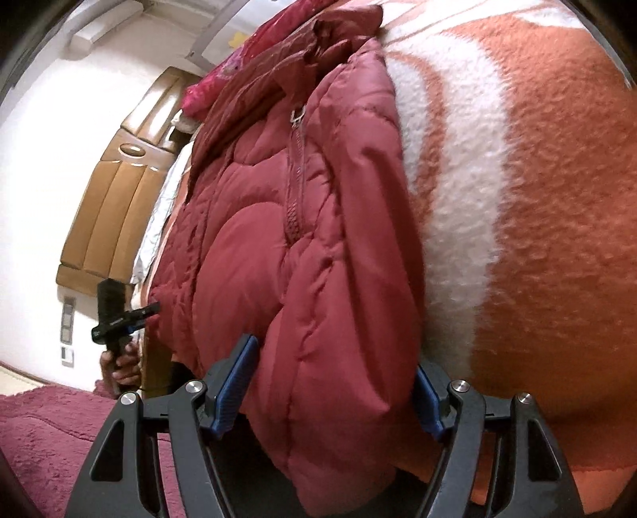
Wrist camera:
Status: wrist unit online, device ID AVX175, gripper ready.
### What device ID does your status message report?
AVX175

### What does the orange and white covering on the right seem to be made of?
Soft, fuzzy fleece-like fabric

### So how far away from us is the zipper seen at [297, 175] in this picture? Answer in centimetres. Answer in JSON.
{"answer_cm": 15.2}

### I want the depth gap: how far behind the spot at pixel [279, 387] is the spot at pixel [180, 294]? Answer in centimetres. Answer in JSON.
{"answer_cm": 18.2}

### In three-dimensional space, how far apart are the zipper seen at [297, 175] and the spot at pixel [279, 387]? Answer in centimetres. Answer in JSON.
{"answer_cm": 12.6}

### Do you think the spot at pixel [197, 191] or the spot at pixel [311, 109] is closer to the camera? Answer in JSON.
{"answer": "spot at pixel [311, 109]"}

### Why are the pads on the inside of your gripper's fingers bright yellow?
They're blue, not yellow.

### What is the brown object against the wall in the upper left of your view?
A padded headboard

